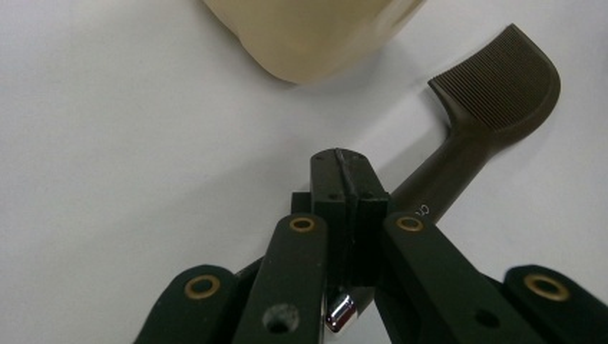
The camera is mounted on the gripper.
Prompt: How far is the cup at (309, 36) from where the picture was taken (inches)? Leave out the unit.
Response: 3.8

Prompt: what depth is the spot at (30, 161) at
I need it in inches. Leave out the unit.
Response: 3.6

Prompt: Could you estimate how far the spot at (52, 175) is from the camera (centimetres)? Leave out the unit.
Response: 9.2

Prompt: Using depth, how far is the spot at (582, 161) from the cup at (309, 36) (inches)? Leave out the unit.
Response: 7.1

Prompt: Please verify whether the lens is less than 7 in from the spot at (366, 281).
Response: Yep

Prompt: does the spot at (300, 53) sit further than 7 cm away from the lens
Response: Yep

